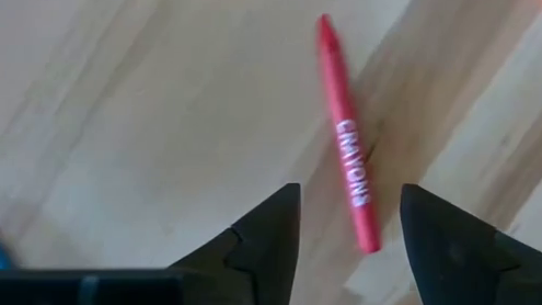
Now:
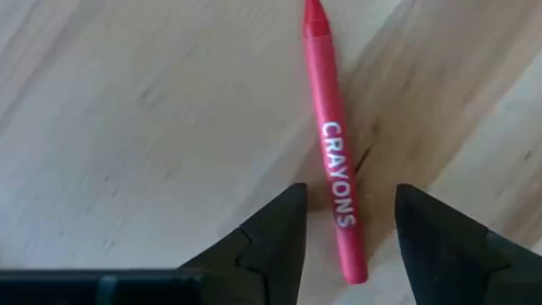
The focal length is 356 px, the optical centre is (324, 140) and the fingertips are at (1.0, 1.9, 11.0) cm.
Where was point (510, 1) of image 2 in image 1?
[483, 15]
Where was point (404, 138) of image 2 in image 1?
[405, 129]
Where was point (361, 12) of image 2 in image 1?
[364, 30]
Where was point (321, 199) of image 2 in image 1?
[340, 184]
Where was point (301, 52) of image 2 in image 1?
[317, 66]
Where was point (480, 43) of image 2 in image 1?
[461, 50]
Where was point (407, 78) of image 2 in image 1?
[404, 81]
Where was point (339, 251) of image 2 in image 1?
[356, 226]
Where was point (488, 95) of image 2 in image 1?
[470, 92]
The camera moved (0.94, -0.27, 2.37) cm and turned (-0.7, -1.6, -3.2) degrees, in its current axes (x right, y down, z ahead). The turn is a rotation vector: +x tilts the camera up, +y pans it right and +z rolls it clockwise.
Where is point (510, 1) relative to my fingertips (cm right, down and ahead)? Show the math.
Match in image 1: (483, 15)
Lens distortion: small
Without the rotation = (483, 15) rotated by (0.7, 1.6, 3.2) degrees = (503, 18)
Disparity in y = 18 − 1 = 17 px
Pixels from centre = 18 − 140 = -122 px
Depth = (focal length × move down − pixels from centre × move ahead) ÷ disparity = (356 × (-0.27) − (-122) × 2.37) ÷ 17 = (-96.12 − (-289.14)) ÷ 17 = 193.02 ÷ 17 = 11.4 cm
Right of the camera = (x − centre x) × depth ÷ focal length = (510 − 324) × 11.4 ÷ 356 = 6.0 cm
Down from the camera = (y − centre y) × depth ÷ focal length = (1 − 140) × 11.4 ÷ 356 = -4.5 cm
From the fingertips = (right, down, depth) − fingertips = (6.0, -4.5, 11.4) − (1.0, 1.9, 11.0) = (5.0, -6.4, 0.4) cm
Would the fingertips close on that exact spot? no
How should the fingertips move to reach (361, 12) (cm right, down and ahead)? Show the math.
Match in image 1: (364, 30)
Lens distortion: small
Without the rotation = (364, 30) rotated by (0.7, 1.6, 3.2) degrees = (381, 27)
Disparity in x = 381 − 361 = 20 px
Pixels from centre = 381 − 324 = 57 px
Depth = (focal length × move right − pixels from centre × move ahead) ÷ disparity = (356 × 0.94 − 57 × 2.37) ÷ 20 = (334.64 − 135.09) ÷ 20 = 199.55 ÷ 20 = 10.0 cm
Right of the camera = (x − centre x) × depth ÷ focal length = (361 − 324) × 10.0 ÷ 356 = 1.0 cm
Down from the camera = (y − centre y) × depth ÷ focal length = (12 − 140) × 10.0 ÷ 356 = -3.6 cm
From the fingertips = (right, down, depth) − fingertips = (1.0, -3.6, 10.0) − (1.0, 1.9, 11.0) = (0.0, -5.5, -1.0) cm
Would the fingertips close on that exact spot? no
